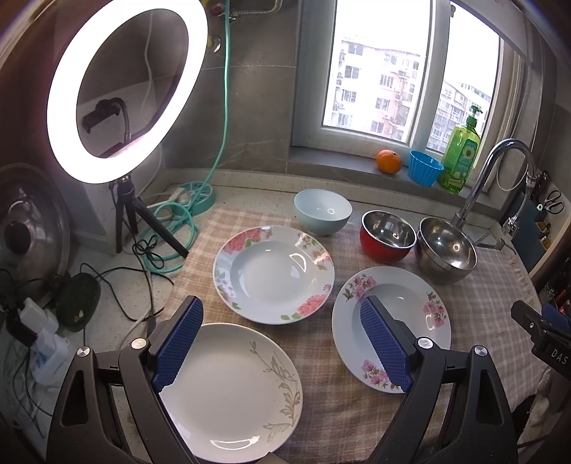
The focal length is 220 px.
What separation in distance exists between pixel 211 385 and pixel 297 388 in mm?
106

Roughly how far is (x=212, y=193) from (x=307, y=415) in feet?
1.63

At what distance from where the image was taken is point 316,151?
23.10 inches

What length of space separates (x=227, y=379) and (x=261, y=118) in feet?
1.68

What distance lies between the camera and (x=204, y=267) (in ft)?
1.13

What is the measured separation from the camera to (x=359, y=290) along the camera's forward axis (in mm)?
304

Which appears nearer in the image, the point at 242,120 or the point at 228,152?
the point at 242,120

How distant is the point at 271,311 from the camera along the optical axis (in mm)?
285

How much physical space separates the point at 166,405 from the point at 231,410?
8.5cm

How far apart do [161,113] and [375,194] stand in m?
0.53

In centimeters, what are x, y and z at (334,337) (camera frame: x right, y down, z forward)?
(6.7, 12.6, 24.9)

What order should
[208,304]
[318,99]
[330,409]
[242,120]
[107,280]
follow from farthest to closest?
[318,99] > [242,120] > [107,280] > [208,304] > [330,409]

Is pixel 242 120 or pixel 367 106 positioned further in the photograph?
pixel 367 106

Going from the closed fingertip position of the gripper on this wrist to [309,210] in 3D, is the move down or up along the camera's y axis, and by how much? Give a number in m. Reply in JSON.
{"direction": "up", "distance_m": 0.088}

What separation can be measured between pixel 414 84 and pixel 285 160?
469 mm

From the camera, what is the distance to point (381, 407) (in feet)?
0.65

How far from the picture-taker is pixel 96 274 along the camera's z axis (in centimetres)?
33.8

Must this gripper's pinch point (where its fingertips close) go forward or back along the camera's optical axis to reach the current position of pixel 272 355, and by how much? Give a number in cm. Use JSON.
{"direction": "forward", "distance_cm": 10.9}

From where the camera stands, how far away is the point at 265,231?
375mm

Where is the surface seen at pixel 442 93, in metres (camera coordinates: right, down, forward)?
(0.496, -0.443, 0.428)

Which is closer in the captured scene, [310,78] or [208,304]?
[208,304]

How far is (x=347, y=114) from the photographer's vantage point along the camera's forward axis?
55.4 centimetres

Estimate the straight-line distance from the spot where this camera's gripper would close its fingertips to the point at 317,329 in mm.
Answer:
188

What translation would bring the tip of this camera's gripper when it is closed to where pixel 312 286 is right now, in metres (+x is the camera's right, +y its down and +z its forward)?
(0.046, 0.038, 0.185)

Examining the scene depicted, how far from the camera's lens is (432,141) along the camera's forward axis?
1.824ft

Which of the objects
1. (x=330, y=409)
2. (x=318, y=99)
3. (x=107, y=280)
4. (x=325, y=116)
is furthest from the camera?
(x=325, y=116)

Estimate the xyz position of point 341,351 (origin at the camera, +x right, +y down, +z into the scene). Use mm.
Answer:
(73, 141, 237)
